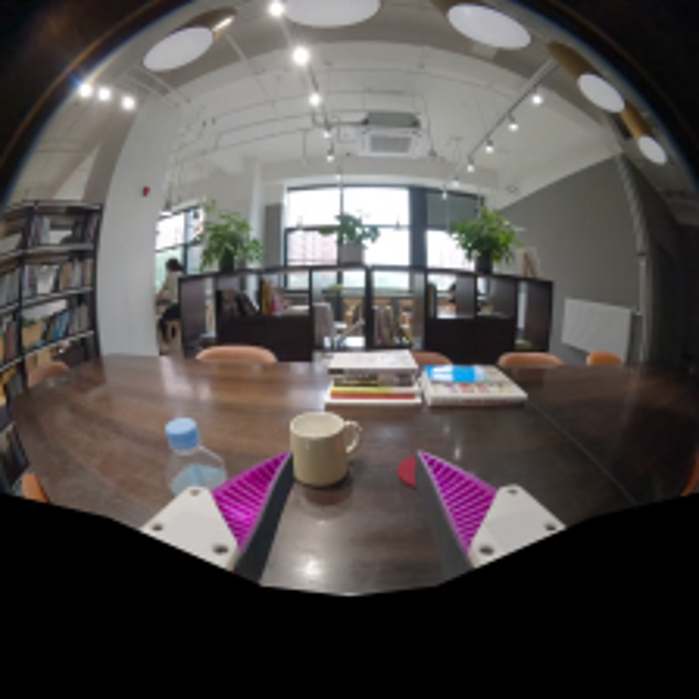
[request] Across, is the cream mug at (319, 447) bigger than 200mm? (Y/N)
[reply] N
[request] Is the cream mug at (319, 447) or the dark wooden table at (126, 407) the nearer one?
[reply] cream mug
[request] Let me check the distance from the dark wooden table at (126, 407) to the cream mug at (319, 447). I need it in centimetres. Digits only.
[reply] 62.1
